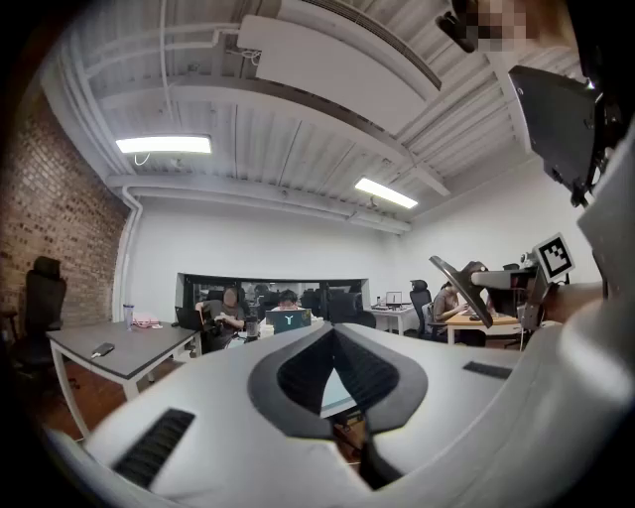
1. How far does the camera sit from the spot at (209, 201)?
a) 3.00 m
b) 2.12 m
b
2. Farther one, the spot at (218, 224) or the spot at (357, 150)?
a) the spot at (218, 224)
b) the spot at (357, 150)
a
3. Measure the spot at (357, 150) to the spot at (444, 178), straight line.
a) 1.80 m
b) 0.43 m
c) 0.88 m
a
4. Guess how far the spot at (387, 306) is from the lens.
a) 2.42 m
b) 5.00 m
a
